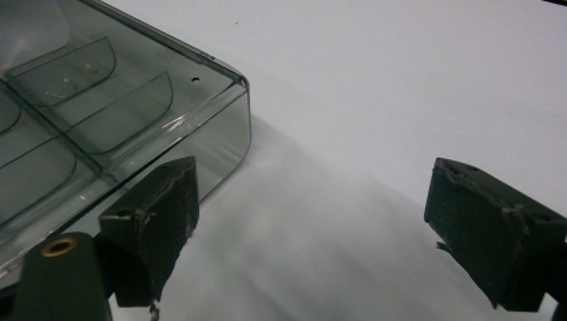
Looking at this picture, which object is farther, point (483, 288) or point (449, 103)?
point (449, 103)

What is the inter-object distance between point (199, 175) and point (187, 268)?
39 mm

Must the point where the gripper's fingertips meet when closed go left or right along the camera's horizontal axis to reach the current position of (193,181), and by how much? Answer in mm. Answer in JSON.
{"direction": "left", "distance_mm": 36}

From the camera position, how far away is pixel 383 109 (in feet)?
0.603

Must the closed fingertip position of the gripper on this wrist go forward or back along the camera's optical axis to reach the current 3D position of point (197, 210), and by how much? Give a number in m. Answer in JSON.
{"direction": "back", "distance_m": 0.018}

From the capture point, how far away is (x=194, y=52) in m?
0.135

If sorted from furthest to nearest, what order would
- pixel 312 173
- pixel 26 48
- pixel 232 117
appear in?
pixel 26 48
pixel 312 173
pixel 232 117

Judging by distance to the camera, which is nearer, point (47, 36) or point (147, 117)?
point (147, 117)

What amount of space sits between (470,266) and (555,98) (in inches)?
7.60

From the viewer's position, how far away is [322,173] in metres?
0.152

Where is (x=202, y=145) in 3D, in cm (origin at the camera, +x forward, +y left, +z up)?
(11.7, 3.2, 0.7)

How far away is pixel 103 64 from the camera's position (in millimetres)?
197

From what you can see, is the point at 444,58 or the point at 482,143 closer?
the point at 482,143

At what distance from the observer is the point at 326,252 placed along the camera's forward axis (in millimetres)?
126

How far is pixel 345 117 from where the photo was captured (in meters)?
0.178

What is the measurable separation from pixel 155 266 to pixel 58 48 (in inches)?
9.03

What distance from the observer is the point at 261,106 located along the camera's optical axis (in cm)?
18.2

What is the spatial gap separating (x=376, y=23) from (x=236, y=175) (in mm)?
196

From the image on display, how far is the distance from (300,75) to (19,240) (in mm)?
176

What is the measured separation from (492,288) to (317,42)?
207 mm

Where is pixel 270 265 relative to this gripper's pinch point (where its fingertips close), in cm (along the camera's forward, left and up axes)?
(0.9, 1.4, -3.5)

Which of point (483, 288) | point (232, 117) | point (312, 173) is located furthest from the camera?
point (312, 173)

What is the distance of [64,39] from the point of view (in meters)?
0.215

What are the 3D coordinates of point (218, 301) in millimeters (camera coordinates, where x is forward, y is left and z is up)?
(112, 25, -55)

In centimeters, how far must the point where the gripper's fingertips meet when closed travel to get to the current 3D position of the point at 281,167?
4.2

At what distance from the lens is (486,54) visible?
0.226 meters

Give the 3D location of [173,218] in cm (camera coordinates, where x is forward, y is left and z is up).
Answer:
(7.7, 2.9, -1.5)
